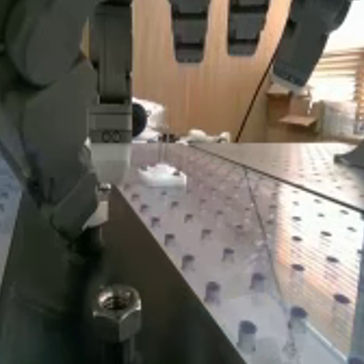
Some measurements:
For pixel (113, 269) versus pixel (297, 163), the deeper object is pixel (297, 163).
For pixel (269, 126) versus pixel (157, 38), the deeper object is pixel (269, 126).
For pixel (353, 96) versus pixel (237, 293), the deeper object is pixel (353, 96).
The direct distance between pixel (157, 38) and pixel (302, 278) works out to 269.8 centimetres.
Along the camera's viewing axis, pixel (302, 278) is 14.8 centimetres out.
